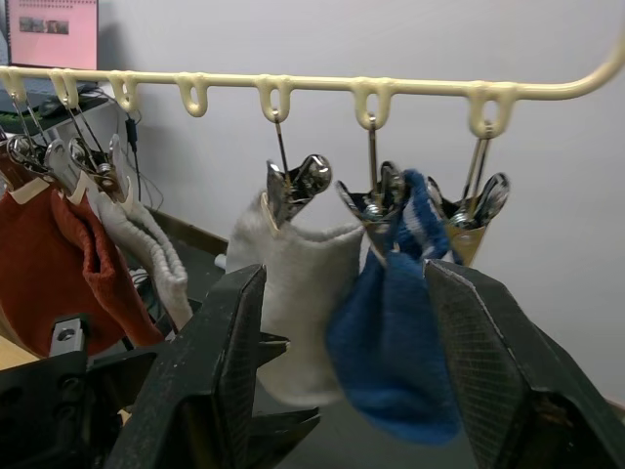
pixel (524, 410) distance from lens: 6.0 cm
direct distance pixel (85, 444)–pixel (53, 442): 1.1 cm
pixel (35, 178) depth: 25.3 cm
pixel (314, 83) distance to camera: 18.3 cm
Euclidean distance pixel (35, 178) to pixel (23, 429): 18.6 cm
